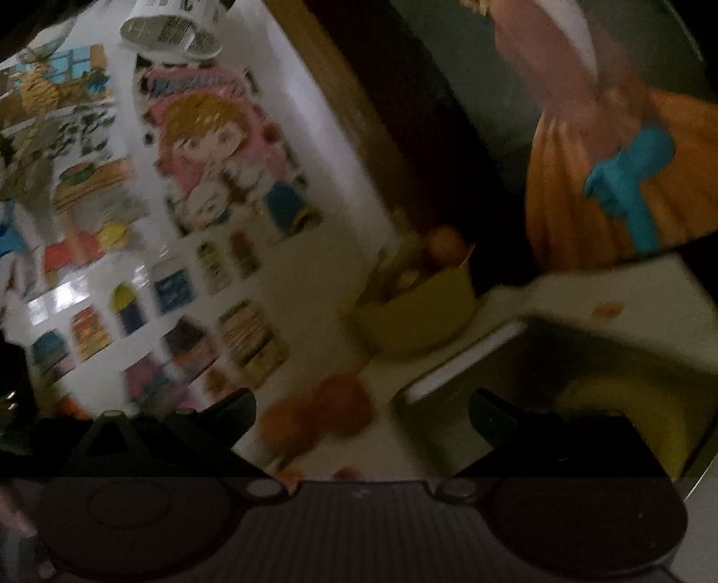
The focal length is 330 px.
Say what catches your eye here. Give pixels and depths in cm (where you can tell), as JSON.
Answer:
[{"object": "banana", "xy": [628, 413]}, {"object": "tray", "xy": [467, 372], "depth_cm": 35.3}]

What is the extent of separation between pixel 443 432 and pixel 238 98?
0.58 meters

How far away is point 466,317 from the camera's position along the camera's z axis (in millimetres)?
445

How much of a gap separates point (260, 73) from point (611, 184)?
0.73 m

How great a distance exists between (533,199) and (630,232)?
0.23m

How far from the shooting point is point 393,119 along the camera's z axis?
544 mm

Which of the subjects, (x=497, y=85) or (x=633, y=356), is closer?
(x=633, y=356)

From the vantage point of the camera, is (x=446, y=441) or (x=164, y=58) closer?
(x=446, y=441)

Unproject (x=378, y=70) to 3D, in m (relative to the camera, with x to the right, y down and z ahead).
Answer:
(0.036, -0.527, 0.588)

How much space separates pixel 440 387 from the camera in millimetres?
356

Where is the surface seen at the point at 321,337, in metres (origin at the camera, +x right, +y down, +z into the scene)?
(-0.059, 0.038, 0.487)

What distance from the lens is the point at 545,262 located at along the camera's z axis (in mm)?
665

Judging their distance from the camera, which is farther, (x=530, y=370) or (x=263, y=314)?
(x=263, y=314)

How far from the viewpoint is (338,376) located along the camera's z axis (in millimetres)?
360

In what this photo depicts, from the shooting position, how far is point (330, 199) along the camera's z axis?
577mm

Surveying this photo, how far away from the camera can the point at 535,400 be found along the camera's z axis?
25.0 cm

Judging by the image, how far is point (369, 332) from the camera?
46.6cm

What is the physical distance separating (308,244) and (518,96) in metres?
0.52
